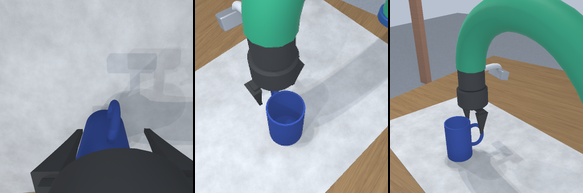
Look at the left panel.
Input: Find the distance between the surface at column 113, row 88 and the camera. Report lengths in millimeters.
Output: 206
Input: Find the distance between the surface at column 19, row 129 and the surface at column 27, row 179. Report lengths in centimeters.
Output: 12.2
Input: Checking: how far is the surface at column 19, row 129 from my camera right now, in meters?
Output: 0.243
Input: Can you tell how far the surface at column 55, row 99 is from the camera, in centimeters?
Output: 21.9
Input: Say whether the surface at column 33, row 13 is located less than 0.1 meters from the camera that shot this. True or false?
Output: false
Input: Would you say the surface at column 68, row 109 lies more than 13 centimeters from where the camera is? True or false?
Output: true
